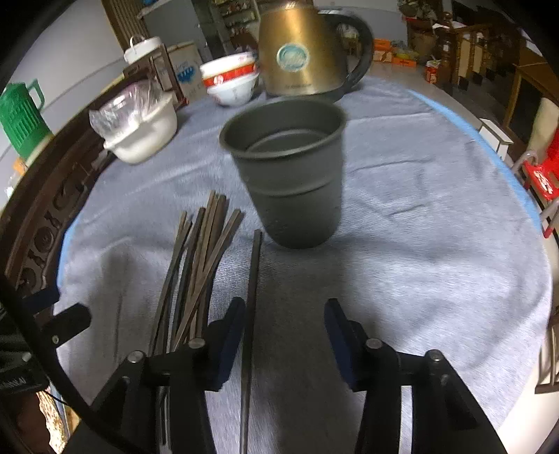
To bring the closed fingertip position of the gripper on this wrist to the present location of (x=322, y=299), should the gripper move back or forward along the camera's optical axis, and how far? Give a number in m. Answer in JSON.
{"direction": "forward", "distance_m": 0.023}

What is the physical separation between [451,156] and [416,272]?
0.621ft

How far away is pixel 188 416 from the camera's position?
0.142ft

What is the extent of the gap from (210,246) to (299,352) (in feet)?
0.390

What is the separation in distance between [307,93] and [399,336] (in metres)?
0.355

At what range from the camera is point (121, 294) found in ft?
0.622

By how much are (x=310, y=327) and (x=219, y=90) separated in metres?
0.420

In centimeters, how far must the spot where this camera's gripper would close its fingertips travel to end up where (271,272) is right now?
4.5

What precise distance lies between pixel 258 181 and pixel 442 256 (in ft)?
0.522

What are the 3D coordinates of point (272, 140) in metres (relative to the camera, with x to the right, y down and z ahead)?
(-0.008, -0.079, 0.147)

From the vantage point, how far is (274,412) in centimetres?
11.6

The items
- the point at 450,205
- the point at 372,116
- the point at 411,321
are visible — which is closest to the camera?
the point at 411,321

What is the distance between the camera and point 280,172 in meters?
0.108

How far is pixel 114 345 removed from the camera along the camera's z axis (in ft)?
0.524

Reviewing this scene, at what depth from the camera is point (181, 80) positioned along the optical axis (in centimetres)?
126.5

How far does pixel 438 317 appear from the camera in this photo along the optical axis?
0.406ft

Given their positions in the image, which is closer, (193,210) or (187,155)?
(193,210)

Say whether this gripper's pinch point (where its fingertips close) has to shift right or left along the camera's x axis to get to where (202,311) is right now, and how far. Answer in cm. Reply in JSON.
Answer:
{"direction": "left", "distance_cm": 6.7}

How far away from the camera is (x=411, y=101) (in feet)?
0.941

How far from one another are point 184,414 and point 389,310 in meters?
0.142

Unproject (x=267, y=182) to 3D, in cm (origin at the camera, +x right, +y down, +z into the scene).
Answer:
(-0.9, -3.5, 11.6)

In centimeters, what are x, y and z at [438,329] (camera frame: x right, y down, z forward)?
(11.5, 6.3, 12.0)

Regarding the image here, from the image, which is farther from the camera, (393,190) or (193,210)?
(193,210)

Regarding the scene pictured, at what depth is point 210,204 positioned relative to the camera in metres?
0.212

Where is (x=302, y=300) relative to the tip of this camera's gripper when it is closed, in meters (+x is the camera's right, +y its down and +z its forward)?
(0.013, 0.004, 0.026)

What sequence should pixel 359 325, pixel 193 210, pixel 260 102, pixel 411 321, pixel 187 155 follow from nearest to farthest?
pixel 359 325, pixel 411 321, pixel 193 210, pixel 187 155, pixel 260 102
